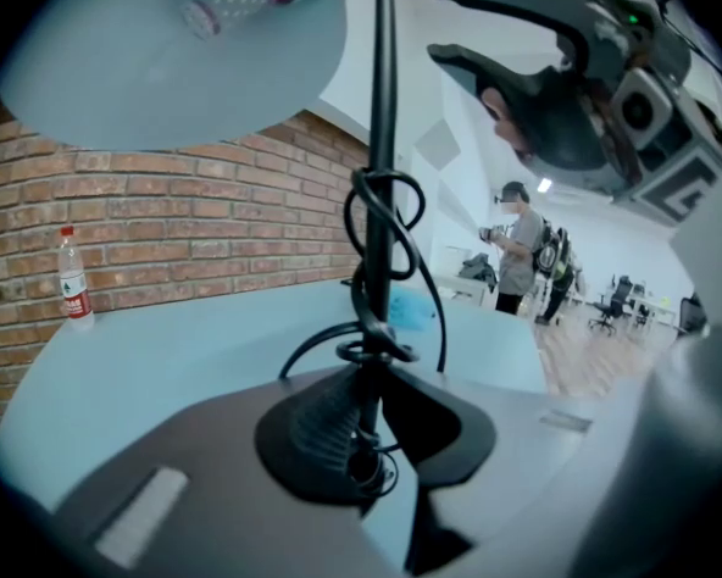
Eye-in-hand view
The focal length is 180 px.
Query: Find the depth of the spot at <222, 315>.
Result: The spot at <222, 315> lies at roughly 39.9 centimetres from the camera.
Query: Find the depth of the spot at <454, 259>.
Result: The spot at <454, 259> lies at roughly 129.6 centimetres from the camera.
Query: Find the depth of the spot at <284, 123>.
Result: The spot at <284, 123> lies at roughly 46.5 centimetres from the camera.
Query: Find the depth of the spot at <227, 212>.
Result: The spot at <227, 212> lies at roughly 44.9 centimetres from the camera.
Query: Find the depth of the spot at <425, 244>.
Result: The spot at <425, 244> lies at roughly 109.2 centimetres from the camera.
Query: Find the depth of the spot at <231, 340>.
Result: The spot at <231, 340> lies at roughly 31.4 centimetres from the camera.
